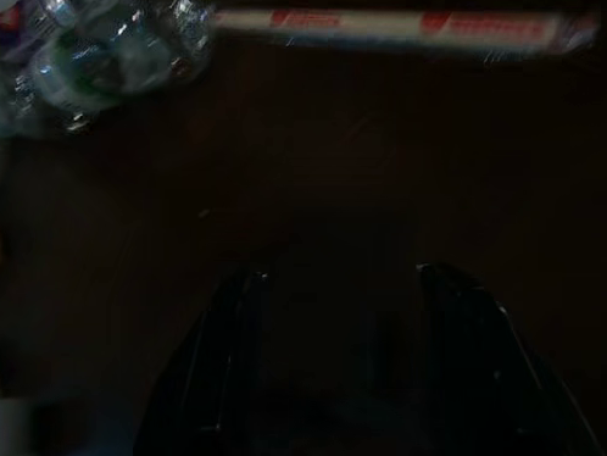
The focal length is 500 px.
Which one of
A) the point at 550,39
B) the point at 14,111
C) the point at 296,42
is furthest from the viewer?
the point at 14,111

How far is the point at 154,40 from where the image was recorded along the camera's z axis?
271mm

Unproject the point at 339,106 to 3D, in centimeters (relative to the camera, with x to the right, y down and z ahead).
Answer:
(1.6, -5.4, 22.1)

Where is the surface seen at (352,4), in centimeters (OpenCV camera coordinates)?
(2.4, -10.6, 23.3)

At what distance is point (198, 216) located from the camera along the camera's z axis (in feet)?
0.84

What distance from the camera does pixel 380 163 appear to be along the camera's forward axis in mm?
198

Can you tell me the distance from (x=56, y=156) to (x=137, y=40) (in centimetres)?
14.6

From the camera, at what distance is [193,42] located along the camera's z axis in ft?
0.92

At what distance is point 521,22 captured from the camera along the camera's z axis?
17.8cm

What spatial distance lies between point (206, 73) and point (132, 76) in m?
0.04

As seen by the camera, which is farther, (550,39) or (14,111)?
(14,111)

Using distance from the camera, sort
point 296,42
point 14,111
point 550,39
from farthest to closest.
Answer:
point 14,111
point 296,42
point 550,39

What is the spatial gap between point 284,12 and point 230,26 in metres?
0.04

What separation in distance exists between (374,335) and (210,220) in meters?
0.11

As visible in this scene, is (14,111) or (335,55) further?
(14,111)

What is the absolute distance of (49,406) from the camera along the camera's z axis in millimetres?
272

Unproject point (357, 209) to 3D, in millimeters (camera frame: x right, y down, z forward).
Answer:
(21, -8, 196)

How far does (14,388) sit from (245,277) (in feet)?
0.88

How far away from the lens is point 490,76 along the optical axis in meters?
0.18

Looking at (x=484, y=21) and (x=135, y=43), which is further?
(x=135, y=43)

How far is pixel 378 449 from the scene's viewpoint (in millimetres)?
157

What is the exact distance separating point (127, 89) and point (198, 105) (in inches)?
1.65

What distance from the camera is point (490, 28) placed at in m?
0.18
